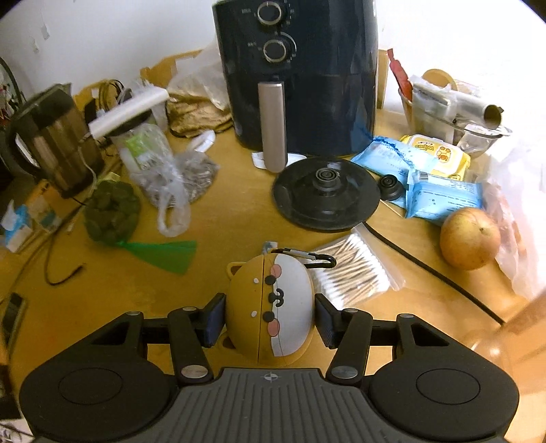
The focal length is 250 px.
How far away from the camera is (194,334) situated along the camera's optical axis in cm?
7.7

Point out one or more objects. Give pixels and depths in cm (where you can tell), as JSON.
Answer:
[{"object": "wooden desk", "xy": [222, 217]}, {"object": "rounded yellow-and-white silicone character case", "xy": [271, 313], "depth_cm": 11.1}]

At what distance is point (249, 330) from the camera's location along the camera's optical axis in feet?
0.365

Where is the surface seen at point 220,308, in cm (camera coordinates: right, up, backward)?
(-2.1, -3.4, -11.5)

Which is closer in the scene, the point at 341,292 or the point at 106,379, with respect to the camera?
the point at 106,379

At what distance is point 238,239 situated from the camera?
31.2 centimetres

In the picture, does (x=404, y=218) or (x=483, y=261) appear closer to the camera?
(x=483, y=261)

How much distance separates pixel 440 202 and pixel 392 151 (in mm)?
111

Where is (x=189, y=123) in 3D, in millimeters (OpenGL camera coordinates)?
(-152, 226, -466)

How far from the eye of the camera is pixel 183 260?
0.309 meters

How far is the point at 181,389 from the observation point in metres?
0.048

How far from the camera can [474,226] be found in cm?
20.2

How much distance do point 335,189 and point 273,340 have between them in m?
0.245

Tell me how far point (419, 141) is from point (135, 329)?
1.339 feet

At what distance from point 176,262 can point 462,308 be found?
348 mm

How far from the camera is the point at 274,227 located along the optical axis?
313 mm

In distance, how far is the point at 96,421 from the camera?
32 millimetres

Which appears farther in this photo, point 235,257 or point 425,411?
point 235,257
